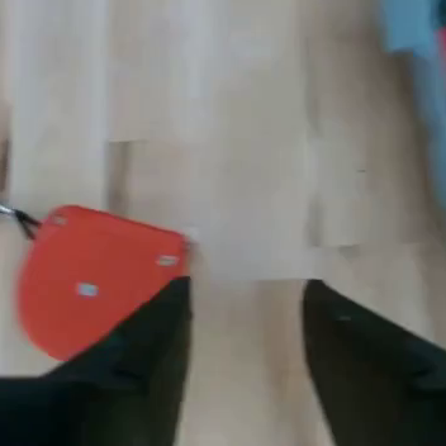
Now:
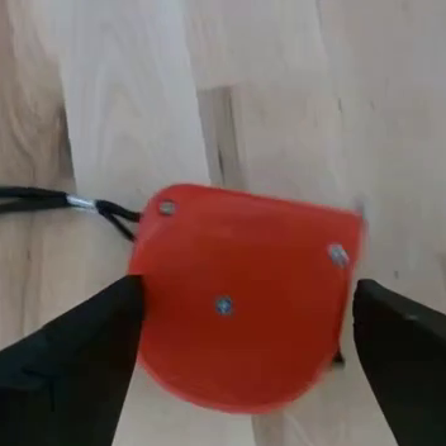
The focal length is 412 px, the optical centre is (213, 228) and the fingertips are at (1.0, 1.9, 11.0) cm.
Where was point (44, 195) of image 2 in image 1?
out of view
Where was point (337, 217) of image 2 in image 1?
[172, 237]
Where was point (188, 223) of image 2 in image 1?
[72, 232]
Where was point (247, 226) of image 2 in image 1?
[112, 238]
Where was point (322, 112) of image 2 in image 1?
[189, 168]
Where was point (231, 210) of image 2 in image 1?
[102, 226]
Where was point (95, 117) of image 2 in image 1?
[31, 150]
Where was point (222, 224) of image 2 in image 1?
[95, 235]
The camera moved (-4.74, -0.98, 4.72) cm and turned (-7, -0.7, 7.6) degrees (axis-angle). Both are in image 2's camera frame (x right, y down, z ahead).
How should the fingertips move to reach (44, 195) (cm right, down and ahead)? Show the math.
In image 1: out of view, so can't triangulate
Estimated depth ≈ 13.3 cm
Right of the camera = (x - centre x) × depth / focal length = (44 - 213) × 13.3 / 412 = -5.5 cm
Down from the camera = (y - centre y) × depth / focal length = (195 - 228) × 13.3 / 412 = -1.1 cm
Offset = (right, down, depth) - fingertips = (-5.5, -1.1, 13.3) - (1.0, 1.9, 11.0) = (-6.5, -3.0, 2.3) cm
Between the fingers? no
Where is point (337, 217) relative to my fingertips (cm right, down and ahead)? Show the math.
In image 1: (172, 237)
Lens distortion: small
With the camera's turn undone = (172, 237) rotated by (7, 0.7, -7.6) degrees = (175, 192)
Parallax in x = 175 - 337 = -162 px
Pixels from centre = 175 - 213 = -38 px
Depth = (focal length × move right - pixels from centre × move ahead) / parallax = (412 × (-4.74) - (-38) × 4.72) / (-162) = (-1952.88 - (-179.36)) / (-162) = -1773.52 / (-162) = 10.9 cm
Right of the camera = (x - centre x) × depth / focal length = (337 - 213) × 10.9 / 412 = 3.3 cm
Down from the camera = (y - centre y) × depth / focal length = (217 - 228) × 10.9 / 412 = -0.3 cm
Offset = (right, down, depth) - fingertips = (3.3, -0.3, 10.9) - (1.0, 1.9, 11.0) = (2.3, -2.2, -0.1) cm
Between the fingers? no
